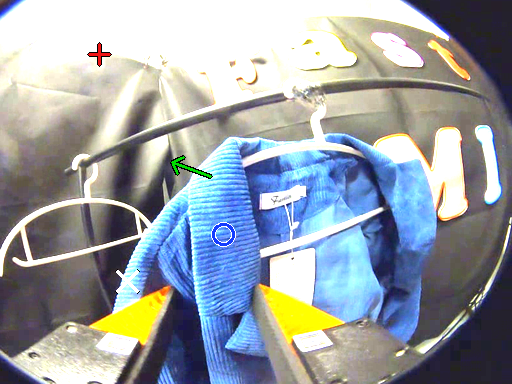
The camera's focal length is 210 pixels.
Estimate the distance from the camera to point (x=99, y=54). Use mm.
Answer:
465
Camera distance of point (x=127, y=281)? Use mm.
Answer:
97
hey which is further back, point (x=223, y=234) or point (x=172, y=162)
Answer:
point (x=172, y=162)
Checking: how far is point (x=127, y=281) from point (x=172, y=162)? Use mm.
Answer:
725
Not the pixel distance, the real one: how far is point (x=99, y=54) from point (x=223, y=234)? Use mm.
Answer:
962
